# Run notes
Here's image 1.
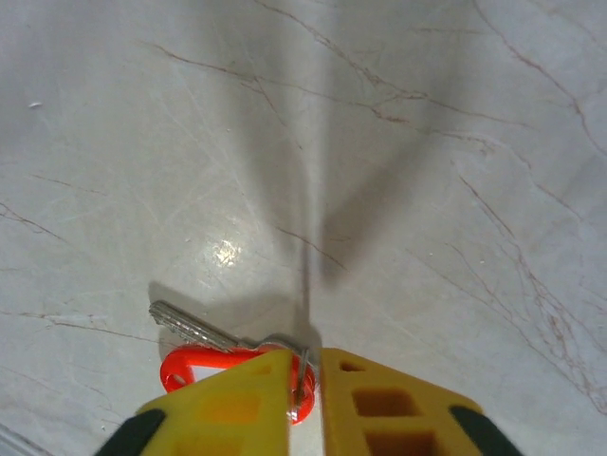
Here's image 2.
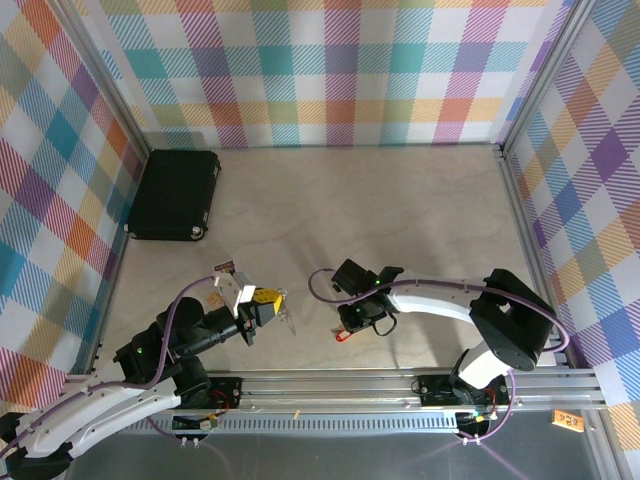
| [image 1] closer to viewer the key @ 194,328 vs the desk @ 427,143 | desk |
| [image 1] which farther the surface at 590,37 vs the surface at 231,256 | surface at 231,256 |
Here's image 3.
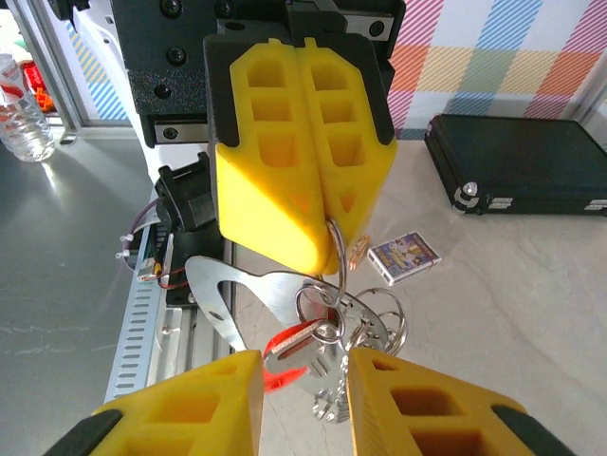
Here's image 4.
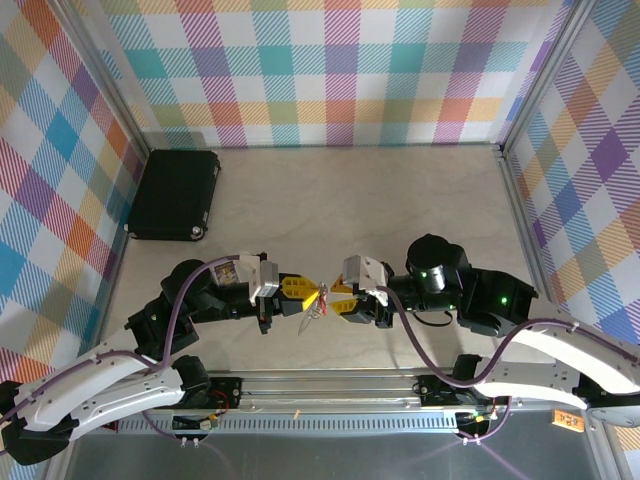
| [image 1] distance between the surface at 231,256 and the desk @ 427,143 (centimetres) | 5.5 |
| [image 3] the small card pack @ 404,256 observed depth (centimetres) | 52.8 |
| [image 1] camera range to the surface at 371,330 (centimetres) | 9.6 |
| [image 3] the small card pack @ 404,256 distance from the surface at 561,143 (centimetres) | 39.2 |
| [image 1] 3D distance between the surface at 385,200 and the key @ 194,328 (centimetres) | 6.5 |
